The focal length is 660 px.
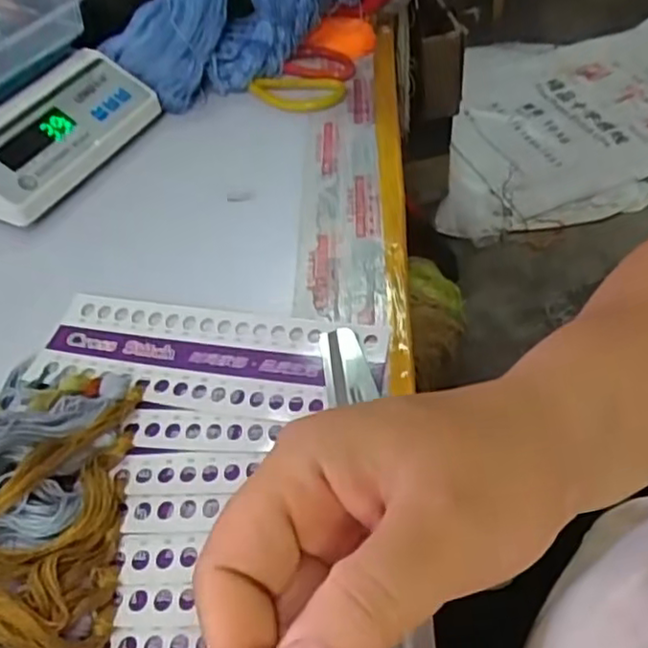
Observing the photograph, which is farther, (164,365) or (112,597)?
(164,365)

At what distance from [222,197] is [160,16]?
0.647 ft

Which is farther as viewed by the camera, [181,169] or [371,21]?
[371,21]

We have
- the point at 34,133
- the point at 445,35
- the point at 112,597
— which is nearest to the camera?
the point at 112,597

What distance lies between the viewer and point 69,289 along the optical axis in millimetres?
567

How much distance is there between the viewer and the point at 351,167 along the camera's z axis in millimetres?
590

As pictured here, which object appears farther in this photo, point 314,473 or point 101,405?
point 101,405

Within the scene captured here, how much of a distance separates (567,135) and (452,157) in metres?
0.350

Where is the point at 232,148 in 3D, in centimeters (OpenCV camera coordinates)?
(-8.3, -16.0, 60.2)

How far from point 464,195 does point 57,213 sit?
1.003 metres

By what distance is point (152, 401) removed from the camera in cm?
44.7

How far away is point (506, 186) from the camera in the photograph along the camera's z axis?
4.723 ft

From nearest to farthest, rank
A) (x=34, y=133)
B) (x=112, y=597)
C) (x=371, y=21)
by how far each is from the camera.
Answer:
1. (x=112, y=597)
2. (x=34, y=133)
3. (x=371, y=21)

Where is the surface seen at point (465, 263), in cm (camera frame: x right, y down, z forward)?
(27.6, -11.9, 128.2)

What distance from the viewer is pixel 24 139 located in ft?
1.875

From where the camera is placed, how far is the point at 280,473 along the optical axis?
0.579 ft

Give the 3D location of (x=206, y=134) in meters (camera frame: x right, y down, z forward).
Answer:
(-0.110, -0.178, 0.623)

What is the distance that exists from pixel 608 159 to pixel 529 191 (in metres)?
0.219

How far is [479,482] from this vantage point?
0.167 meters

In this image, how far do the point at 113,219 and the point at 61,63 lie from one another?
0.572 feet

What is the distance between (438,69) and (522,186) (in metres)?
0.383

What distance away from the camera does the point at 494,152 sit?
1466 mm

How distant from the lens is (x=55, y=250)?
562mm
